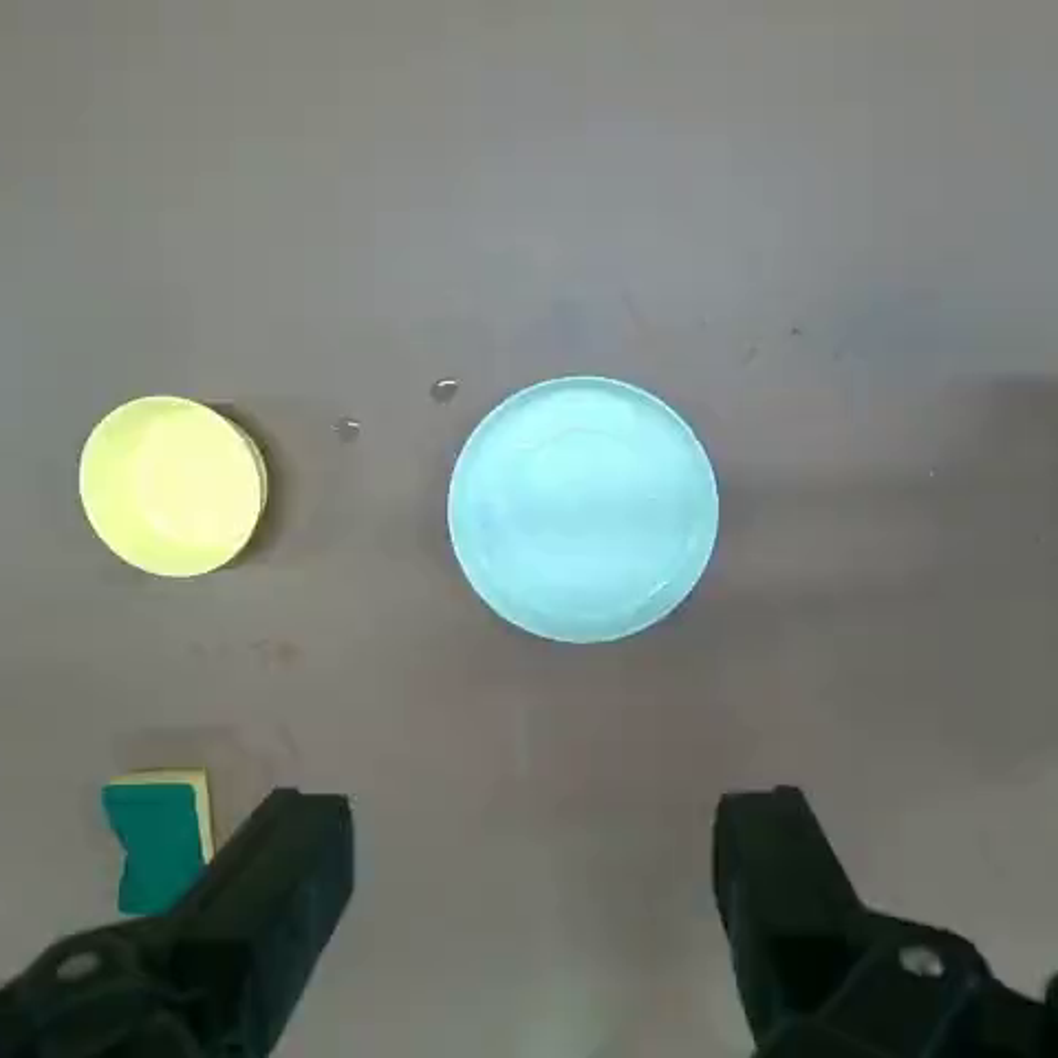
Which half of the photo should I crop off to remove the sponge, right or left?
left
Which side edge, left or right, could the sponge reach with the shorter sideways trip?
left
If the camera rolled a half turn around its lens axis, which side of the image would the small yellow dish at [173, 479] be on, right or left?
right
